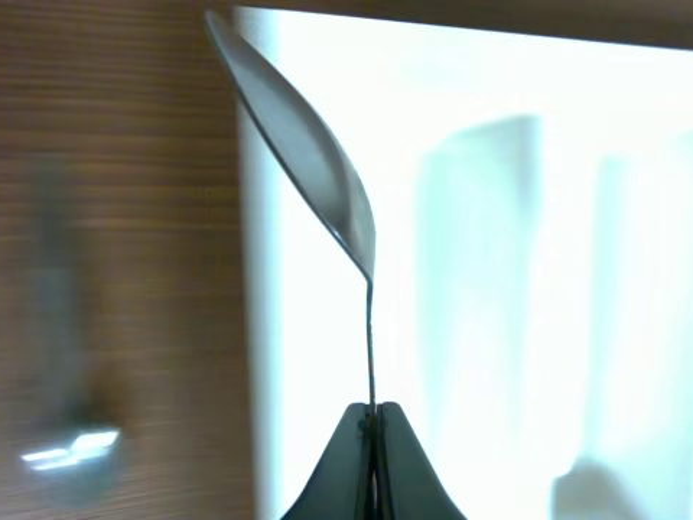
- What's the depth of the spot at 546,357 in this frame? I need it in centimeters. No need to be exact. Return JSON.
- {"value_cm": 21}
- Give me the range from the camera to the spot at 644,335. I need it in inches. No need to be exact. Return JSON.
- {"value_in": 8}
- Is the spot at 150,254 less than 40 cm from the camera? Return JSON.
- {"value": true}
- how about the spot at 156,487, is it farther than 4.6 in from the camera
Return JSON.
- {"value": true}
